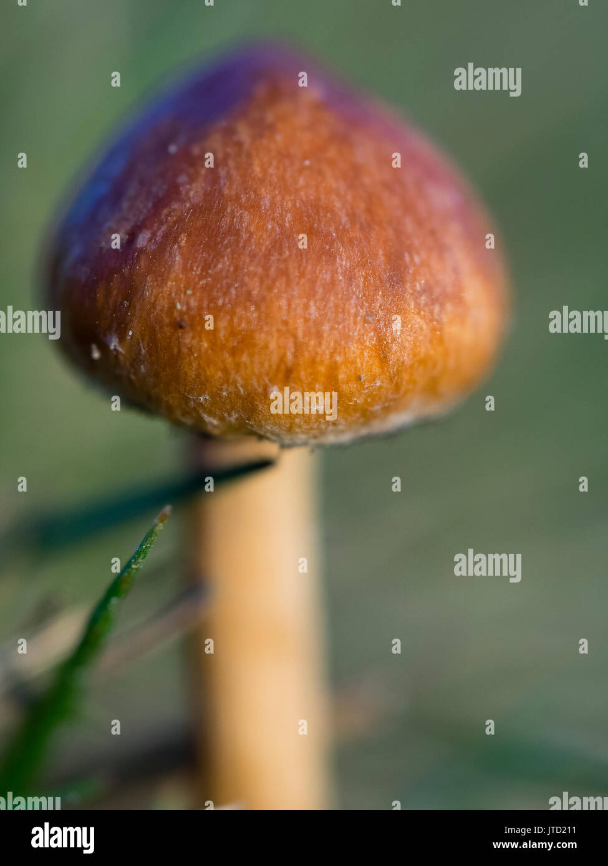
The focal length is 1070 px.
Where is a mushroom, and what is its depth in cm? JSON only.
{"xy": [273, 352], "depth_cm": 2.8}
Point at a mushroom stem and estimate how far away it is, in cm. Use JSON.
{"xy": [260, 632], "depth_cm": 3.9}
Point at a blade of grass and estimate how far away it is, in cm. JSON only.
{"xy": [126, 506], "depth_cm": 3.5}
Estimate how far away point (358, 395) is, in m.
0.03
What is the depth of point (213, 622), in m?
0.04
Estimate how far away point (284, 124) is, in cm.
3.1
